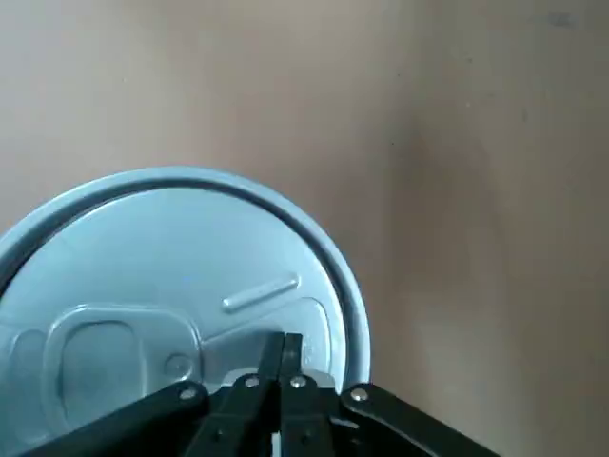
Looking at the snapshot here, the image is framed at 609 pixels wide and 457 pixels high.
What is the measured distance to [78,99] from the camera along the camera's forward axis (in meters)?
0.33

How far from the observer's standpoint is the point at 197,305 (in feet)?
0.49

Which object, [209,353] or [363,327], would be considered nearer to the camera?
[209,353]

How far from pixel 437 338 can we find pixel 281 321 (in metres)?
0.31

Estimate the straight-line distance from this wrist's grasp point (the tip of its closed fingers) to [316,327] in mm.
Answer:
17

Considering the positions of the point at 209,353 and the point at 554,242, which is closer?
the point at 209,353

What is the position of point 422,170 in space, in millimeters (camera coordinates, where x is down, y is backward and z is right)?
(-71, -418, 131)

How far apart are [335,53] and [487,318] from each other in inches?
13.60

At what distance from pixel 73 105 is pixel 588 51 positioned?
2.056 feet

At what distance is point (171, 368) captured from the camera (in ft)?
0.48

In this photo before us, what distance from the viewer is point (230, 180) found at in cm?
15.9

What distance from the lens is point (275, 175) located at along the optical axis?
37.4 centimetres

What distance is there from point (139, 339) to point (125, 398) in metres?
0.02

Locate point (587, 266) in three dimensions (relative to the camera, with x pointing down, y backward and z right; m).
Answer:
(0.041, -0.469, 0.361)

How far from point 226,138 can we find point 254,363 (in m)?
0.26

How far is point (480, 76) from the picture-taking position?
44.7 centimetres

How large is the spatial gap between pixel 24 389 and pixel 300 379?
0.10 metres

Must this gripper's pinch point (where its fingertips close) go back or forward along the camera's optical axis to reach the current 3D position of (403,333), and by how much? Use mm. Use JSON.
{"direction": "forward", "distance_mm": 242}

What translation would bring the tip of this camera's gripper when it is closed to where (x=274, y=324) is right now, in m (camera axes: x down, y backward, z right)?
(-0.013, 0.000, -0.005)

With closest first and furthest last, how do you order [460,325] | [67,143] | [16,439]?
[16,439] < [67,143] < [460,325]

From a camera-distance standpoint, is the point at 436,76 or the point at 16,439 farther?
the point at 436,76

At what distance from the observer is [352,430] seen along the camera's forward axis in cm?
10.1

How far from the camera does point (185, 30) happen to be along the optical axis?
361 millimetres

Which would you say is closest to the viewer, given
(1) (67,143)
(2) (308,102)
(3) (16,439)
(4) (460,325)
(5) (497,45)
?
(3) (16,439)

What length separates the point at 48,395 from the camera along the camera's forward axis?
135 mm

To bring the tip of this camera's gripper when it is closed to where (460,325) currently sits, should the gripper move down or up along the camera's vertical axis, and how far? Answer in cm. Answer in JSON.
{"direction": "down", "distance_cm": 5.3}

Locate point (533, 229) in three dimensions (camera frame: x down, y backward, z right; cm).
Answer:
(-0.5, -45.1, 28.0)
